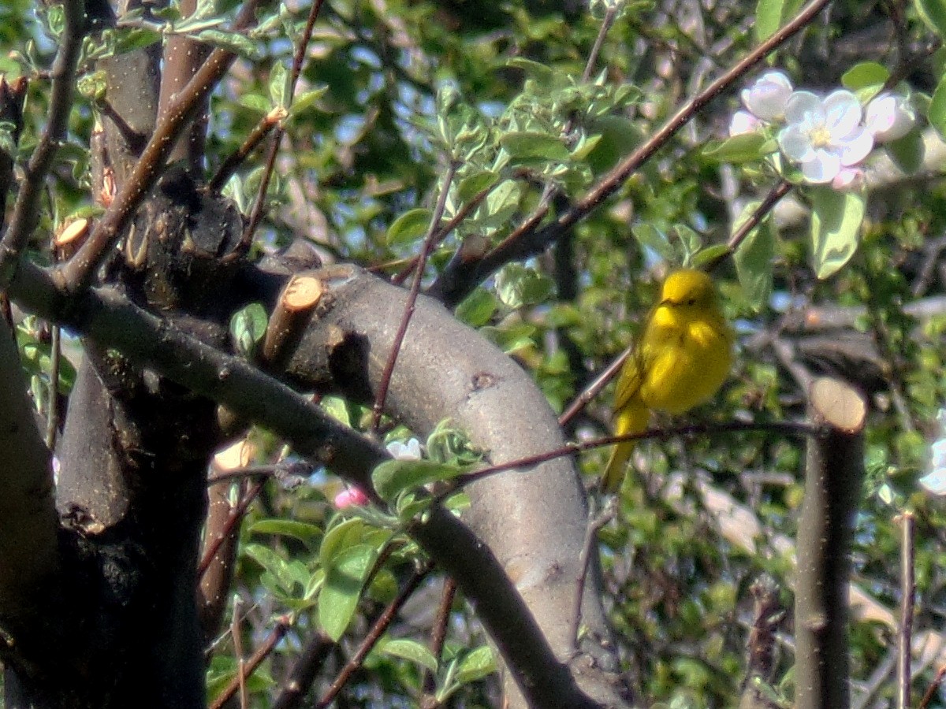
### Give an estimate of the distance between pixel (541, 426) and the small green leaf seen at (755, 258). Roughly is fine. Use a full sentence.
The distance from pixel (541, 426) to the small green leaf seen at (755, 258) is 0.15 m.

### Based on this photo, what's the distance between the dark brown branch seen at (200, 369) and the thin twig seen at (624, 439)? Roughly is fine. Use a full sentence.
As the crow flies, the dark brown branch seen at (200, 369) to the thin twig seen at (624, 439) is 0.21 m.

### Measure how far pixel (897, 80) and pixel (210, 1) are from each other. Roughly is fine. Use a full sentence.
The direct distance between pixel (897, 80) and pixel (210, 1) works out to 0.38 m.

